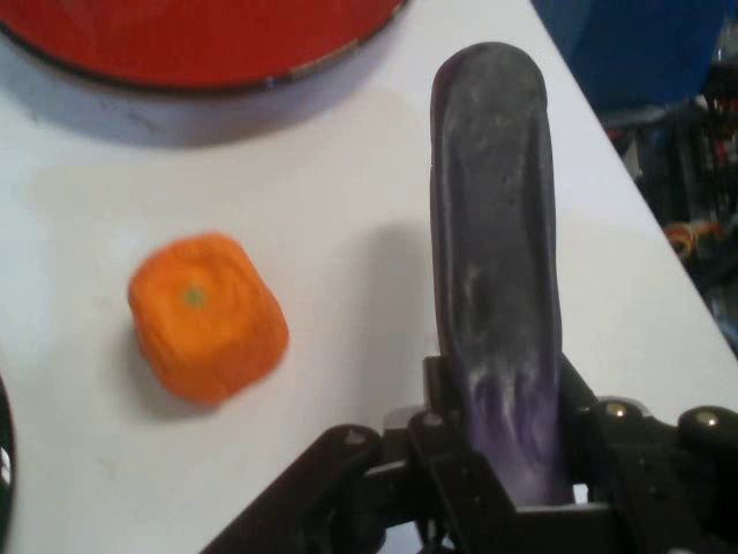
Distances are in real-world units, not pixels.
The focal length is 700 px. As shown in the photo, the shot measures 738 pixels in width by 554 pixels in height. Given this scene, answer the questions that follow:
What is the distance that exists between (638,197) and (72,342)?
271 millimetres

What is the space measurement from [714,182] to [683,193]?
0.027 m

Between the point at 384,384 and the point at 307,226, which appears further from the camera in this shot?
the point at 307,226

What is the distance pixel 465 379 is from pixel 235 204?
0.189m

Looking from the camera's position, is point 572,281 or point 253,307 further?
point 572,281

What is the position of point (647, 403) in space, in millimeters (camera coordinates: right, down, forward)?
(118, 54, 300)

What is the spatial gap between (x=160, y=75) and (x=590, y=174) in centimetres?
21.2

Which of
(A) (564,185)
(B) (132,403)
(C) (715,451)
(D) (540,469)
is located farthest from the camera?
(A) (564,185)

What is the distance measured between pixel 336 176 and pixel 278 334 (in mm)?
98

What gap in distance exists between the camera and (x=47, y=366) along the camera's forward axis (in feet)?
0.947

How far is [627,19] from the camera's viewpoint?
2.941 feet

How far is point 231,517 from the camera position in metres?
0.268

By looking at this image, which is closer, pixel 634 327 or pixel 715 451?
pixel 715 451

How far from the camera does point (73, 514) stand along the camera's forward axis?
0.866 feet

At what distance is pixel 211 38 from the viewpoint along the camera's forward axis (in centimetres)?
35.1

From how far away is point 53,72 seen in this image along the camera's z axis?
357 mm

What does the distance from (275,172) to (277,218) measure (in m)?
0.026

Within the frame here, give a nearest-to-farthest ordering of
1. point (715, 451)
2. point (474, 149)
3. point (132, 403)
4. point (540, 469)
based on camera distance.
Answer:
point (715, 451) < point (540, 469) < point (474, 149) < point (132, 403)

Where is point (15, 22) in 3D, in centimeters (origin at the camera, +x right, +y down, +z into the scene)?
(-15.9, -11.4, 31.6)

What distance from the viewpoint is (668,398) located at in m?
0.301

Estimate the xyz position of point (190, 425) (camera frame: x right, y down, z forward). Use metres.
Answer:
(-0.072, 0.060, 0.282)

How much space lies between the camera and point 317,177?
34.0cm

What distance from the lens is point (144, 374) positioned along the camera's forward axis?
0.290 meters
